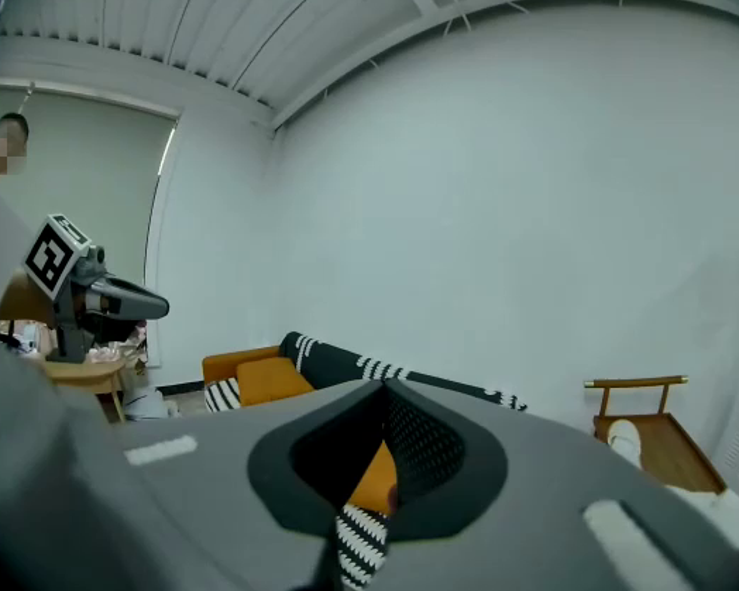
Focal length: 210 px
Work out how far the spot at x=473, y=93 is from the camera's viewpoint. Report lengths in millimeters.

703 millimeters

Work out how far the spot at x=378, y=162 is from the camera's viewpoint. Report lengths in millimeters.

1086 millimeters

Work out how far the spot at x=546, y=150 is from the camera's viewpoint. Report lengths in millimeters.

555 millimeters

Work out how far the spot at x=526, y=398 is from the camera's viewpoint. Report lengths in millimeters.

660 millimeters

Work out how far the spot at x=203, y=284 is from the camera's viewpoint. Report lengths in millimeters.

1641 millimeters

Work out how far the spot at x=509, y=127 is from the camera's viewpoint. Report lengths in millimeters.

631 millimeters

